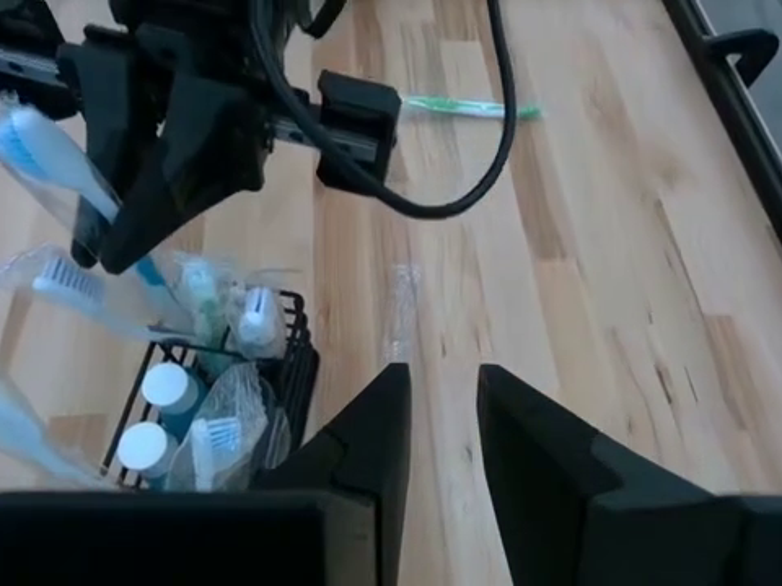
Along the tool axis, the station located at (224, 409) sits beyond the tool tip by 4.5cm.
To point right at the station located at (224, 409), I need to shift 6.3cm left and 3.5cm down.
